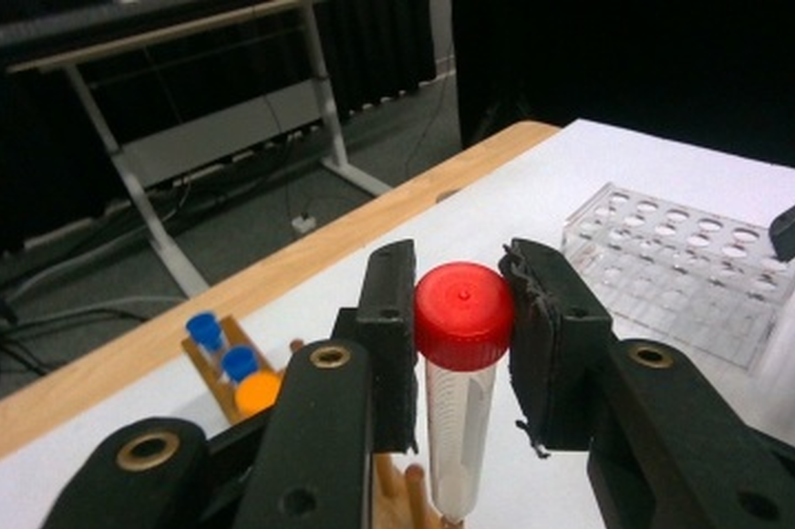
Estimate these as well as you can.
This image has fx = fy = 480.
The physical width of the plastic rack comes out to 9.8cm.
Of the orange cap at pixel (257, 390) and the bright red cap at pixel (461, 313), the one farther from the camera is the orange cap.
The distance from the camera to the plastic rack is 33.3cm.
